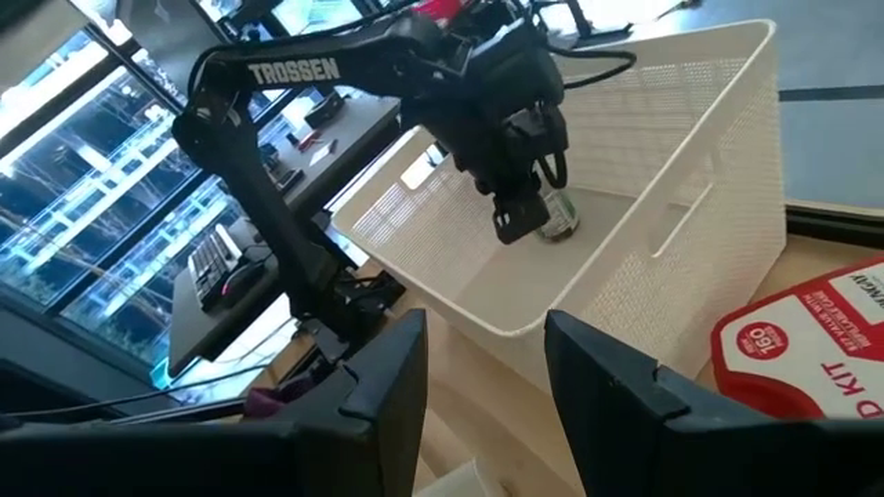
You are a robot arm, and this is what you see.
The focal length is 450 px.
- As seen in the frame, on which horizontal side of the white basket near (665,260) are the fingertips?
- Left.
- answer left or right: which way must the red first-aid case near (799,343) move to be horizontally centred in the image?
- Left.
- If the red first-aid case near (799,343) were slid to the white basket near (665,260), which way would it move in the image, down or up?
- Up.
- If the gripper travels 8 cm the way it's pointing, do its fingertips stop short of the point level with the red first-aid case near (799,343)?
- Yes.
